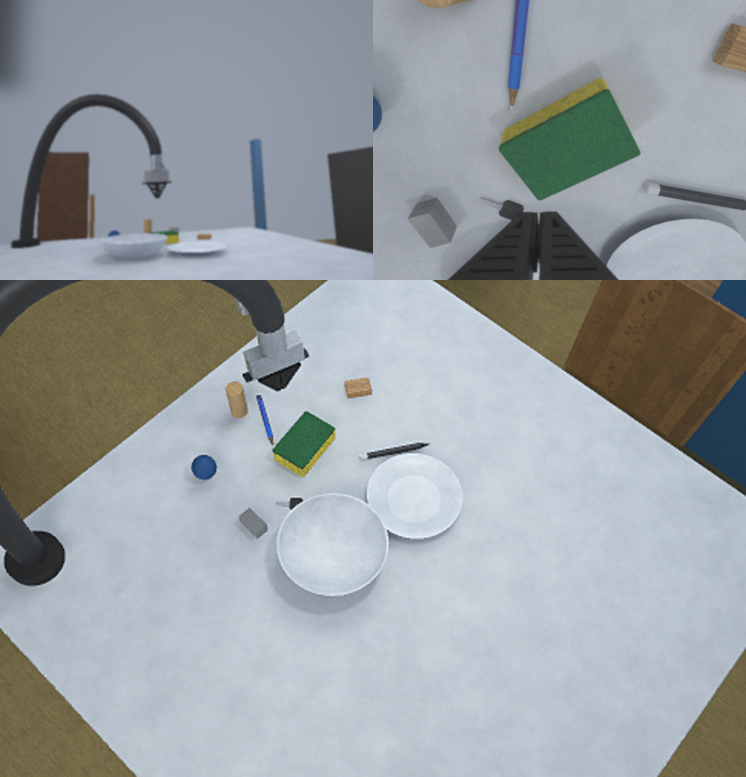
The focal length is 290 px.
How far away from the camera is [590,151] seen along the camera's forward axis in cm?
23.4

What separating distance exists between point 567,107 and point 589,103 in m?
0.020

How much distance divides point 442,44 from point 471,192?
0.484ft

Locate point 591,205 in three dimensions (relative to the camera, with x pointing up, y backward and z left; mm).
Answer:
(-70, -309, -34)

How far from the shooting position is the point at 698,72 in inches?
9.47

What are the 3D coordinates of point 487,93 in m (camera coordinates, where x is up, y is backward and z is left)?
(0.040, -0.246, 0.061)

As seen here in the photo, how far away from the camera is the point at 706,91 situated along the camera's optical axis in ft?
0.817

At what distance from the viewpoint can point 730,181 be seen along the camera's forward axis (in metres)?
0.296

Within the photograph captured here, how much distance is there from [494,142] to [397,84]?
0.093 m

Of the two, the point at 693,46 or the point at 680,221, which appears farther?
the point at 680,221

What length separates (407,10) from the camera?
0.213 meters

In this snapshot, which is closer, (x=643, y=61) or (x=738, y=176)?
(x=643, y=61)

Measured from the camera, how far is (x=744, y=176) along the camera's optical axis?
29.5 centimetres

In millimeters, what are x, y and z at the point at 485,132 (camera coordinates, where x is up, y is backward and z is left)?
(7, -264, 67)

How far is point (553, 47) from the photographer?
22.8 cm

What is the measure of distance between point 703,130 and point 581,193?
0.429 ft

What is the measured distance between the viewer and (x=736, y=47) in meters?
0.215

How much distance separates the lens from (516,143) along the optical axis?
0.753ft

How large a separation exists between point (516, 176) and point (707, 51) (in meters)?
0.202

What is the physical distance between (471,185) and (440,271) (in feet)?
0.473
